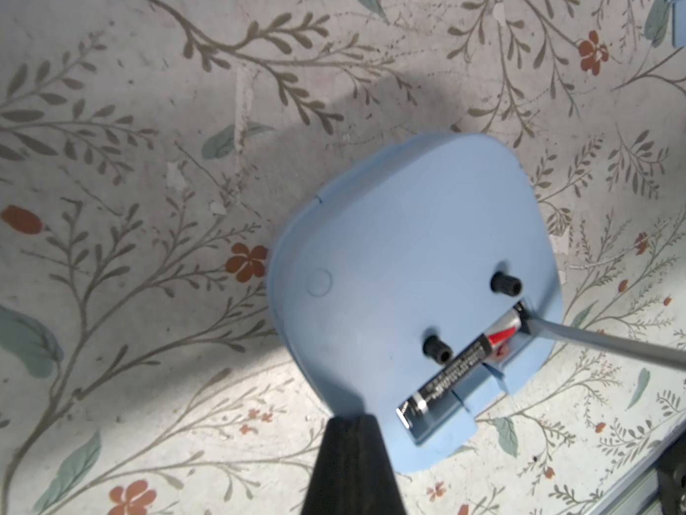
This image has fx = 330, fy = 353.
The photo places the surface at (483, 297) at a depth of 10.2 centimetres.
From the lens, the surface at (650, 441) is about 22.5 centimetres away.
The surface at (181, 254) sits 10.7 centimetres from the camera.
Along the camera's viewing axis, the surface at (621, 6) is 15.0 centimetres out.
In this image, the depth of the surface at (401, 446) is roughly 10.1 centimetres.
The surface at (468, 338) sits 10.2 centimetres from the camera.
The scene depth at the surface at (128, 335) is 10.6 centimetres.
